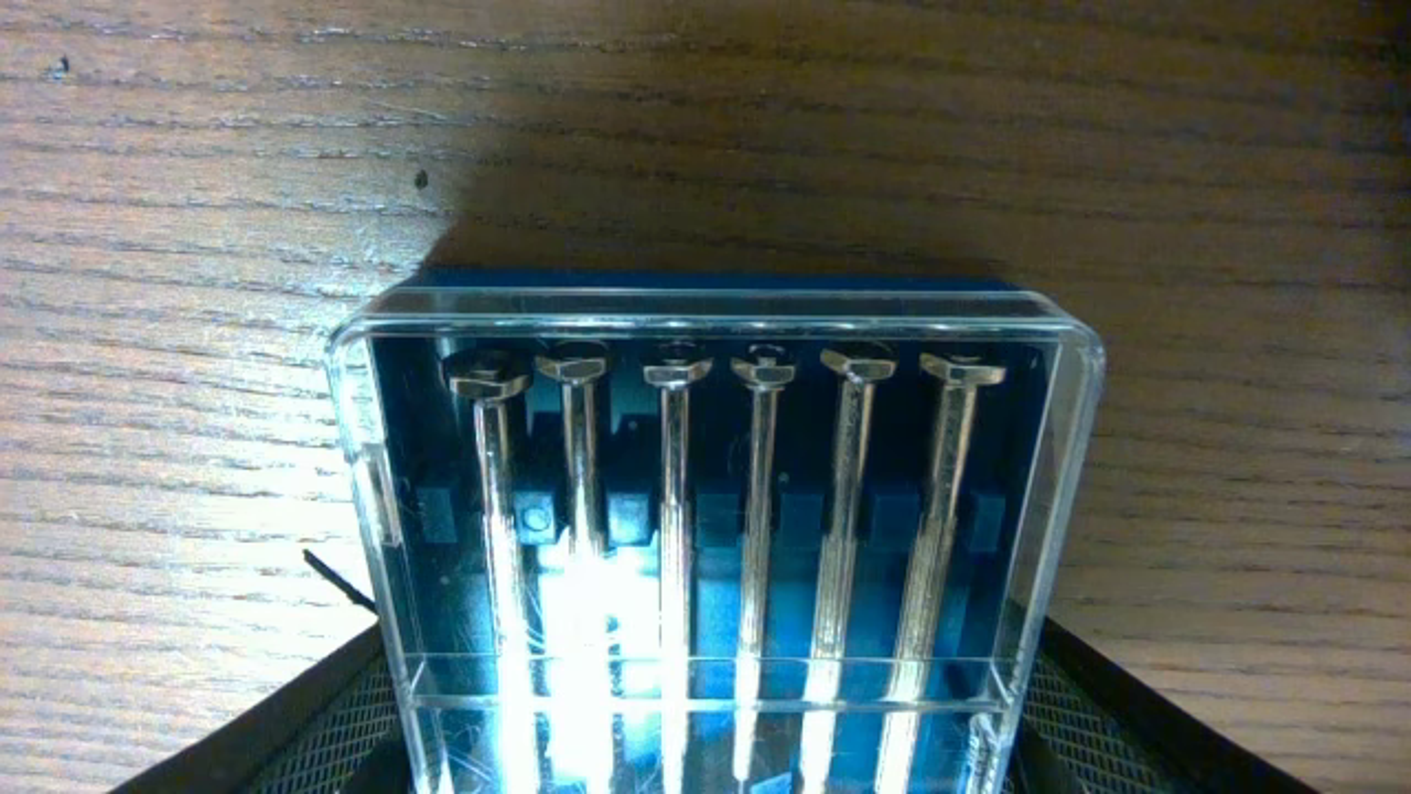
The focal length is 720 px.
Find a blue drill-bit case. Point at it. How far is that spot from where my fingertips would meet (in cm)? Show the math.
Where the fingertips would meet: pixel (697, 657), depth ≈ 9.5 cm
Blue drill-bit case: pixel (453, 312), depth ≈ 6.7 cm
Ahead = object depth − fingertip depth = 6.7 − 9.5 = -2.8 cm
Right of the fingertips ≈ -2.3 cm
Down from the fingertips ≈ -4.3 cm
Distance = √(ahead² + right² + down²) = √((-2.8)² + (-2.3)² + (-4.3)²) = 5.6 cm
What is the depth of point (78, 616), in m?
0.098
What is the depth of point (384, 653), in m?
0.077
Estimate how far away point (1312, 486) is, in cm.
8.8
